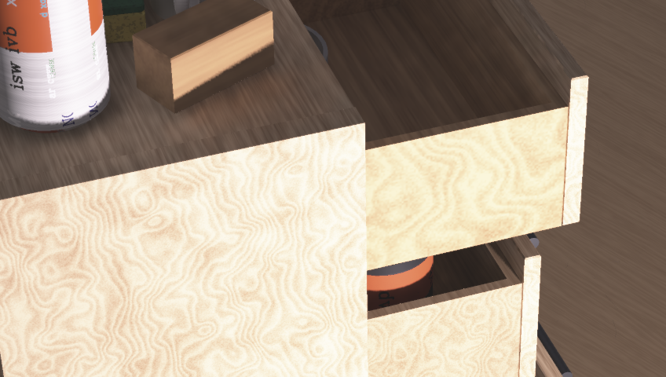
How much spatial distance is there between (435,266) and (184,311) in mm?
332

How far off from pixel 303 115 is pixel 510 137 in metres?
0.152

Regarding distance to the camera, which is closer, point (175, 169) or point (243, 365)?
point (175, 169)

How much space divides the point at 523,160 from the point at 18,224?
13.41 inches

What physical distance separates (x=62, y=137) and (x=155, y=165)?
2.58 inches

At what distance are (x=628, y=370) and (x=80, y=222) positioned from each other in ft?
6.529

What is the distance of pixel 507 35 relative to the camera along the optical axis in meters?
1.462

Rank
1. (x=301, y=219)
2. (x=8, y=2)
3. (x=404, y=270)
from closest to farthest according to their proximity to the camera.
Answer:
(x=8, y=2)
(x=301, y=219)
(x=404, y=270)

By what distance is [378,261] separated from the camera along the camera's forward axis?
1.419 meters

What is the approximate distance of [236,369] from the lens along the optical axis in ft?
4.569

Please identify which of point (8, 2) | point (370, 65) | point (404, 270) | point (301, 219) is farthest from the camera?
point (370, 65)

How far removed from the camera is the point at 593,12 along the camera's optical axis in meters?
3.946

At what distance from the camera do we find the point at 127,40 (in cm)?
138.4

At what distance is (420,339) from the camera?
1.472 m

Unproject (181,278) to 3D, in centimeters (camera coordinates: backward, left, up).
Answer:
(-133.4, 9.3, -5.5)

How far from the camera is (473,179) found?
1404 mm

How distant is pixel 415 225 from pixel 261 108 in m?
0.148

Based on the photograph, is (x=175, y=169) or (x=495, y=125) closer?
(x=175, y=169)

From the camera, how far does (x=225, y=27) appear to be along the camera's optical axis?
4.345ft

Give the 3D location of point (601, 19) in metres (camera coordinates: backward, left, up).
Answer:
(-3.926, -0.486, 0.307)

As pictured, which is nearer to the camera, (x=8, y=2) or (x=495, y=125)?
(x=8, y=2)

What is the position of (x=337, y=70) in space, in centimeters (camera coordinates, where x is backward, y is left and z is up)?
(-160.2, -0.3, 8.7)

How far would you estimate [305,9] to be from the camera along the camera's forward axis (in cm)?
164.6
